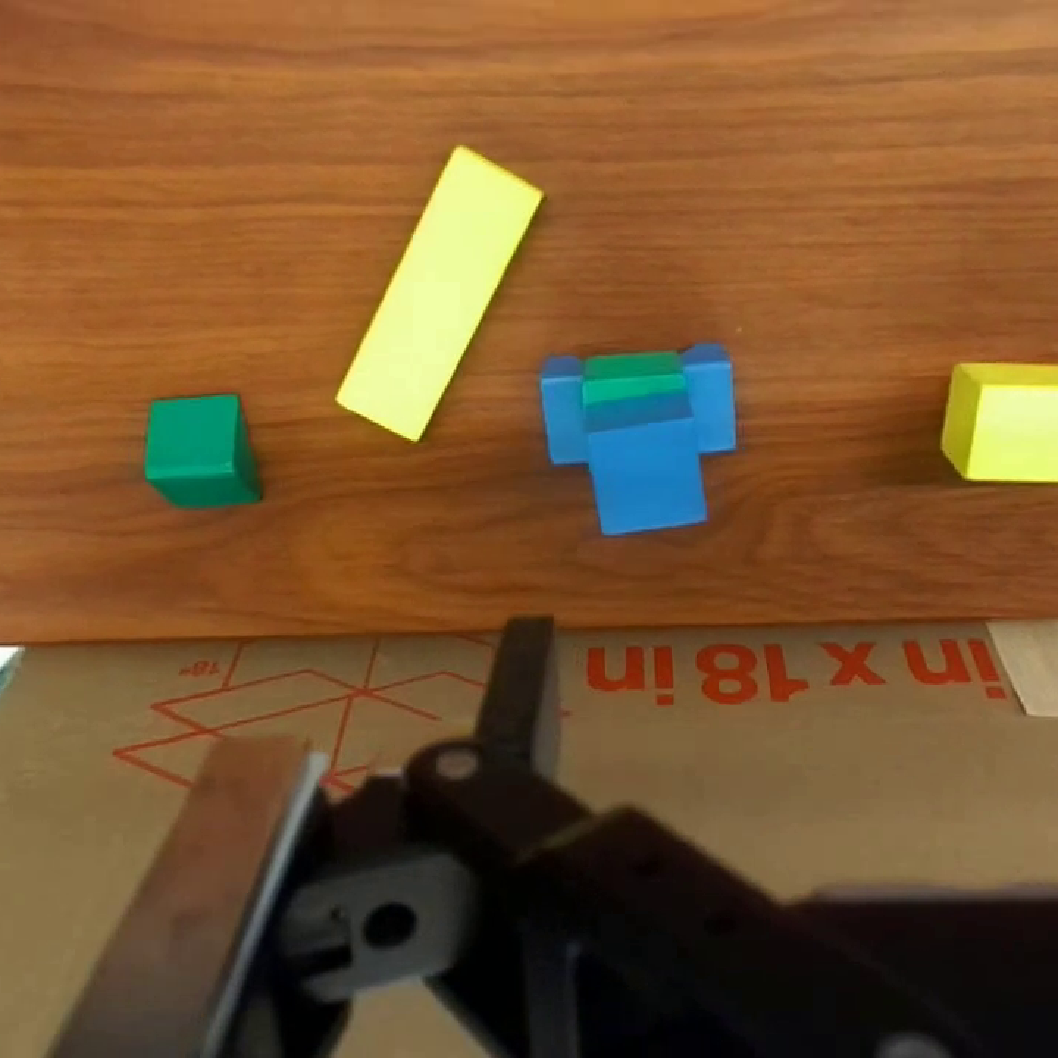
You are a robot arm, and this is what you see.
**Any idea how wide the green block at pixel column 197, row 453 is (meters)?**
0.033 meters

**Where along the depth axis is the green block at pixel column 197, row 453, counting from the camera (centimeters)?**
35.0 centimeters

